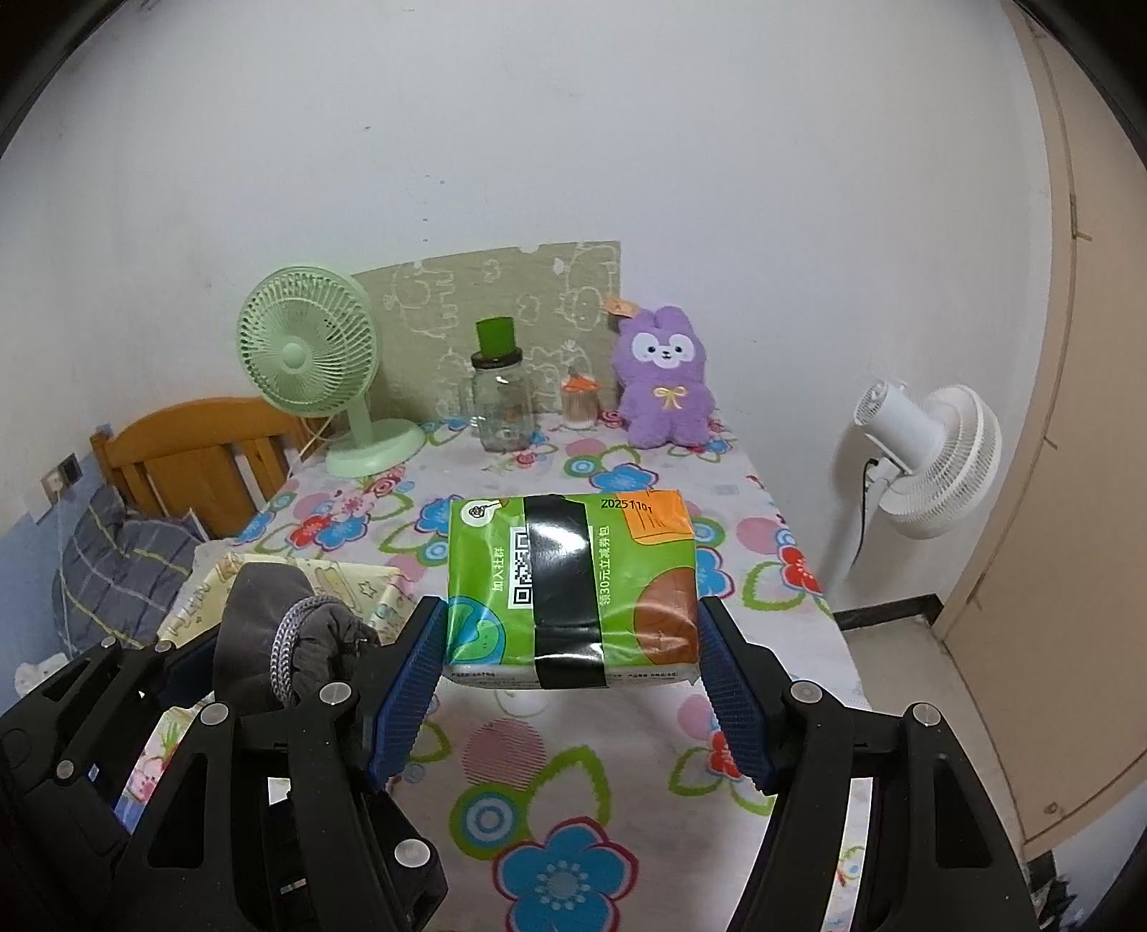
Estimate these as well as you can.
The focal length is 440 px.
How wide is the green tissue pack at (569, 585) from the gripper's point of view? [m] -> I'd put it at 0.067 metres.
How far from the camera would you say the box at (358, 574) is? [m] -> Somewhere near 0.289 metres.
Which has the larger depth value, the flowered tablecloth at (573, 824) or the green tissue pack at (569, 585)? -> The flowered tablecloth, by depth.
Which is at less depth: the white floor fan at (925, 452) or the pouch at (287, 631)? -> The closer one is the pouch.
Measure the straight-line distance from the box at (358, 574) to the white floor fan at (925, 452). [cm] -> Around 78.9 centimetres.
